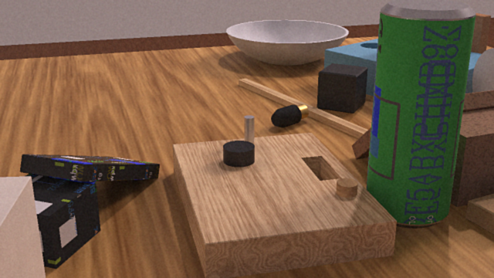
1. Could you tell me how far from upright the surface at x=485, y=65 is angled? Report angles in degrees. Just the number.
0
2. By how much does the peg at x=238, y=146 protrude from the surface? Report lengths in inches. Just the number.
0.4
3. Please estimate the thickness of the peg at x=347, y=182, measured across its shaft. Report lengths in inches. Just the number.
0.5
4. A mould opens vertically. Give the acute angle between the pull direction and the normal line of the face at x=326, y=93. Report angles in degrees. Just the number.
90
